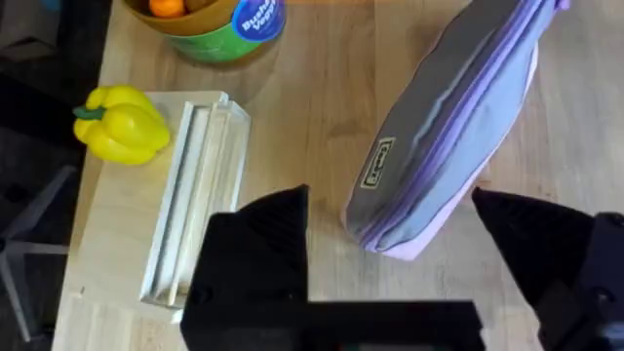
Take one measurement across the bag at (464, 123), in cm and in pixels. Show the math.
Actual size ≈ 8.2 cm
Endpoints: (407, 86), (500, 146)
Size in pixels = √((500 − 407)² + (146 − 86)²) = 111 px
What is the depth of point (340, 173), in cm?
32.2
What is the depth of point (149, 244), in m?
0.285
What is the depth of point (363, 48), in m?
0.345
